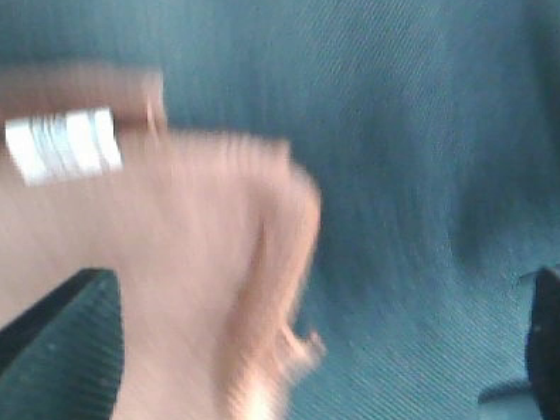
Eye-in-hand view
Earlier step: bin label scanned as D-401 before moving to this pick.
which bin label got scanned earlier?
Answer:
The scanned bin label was D-401.
quick check: the spot at pixel (19, 244) or the spot at pixel (362, 153) closer to cam? Use a full sentence.
Answer:
When the spot at pixel (19, 244) and the spot at pixel (362, 153) are compared by distance to the camera, the closer is the spot at pixel (19, 244).
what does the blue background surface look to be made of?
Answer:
It looks like woven fabric, similar to denim or twill.
How far is the small white tag at (64, 144) from me, looking through this camera? Use a full sentence.
Answer:
The small white tag at (64, 144) lies at roughly 21.1 centimeters from the camera.
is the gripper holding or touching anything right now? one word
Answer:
Unclear
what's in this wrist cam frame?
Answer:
A blurry close-up of a pinkish-tan item with a small whitish band near the left edge, lying on blue twill-like fabric, with dark gripper fingertips at the lower corners.
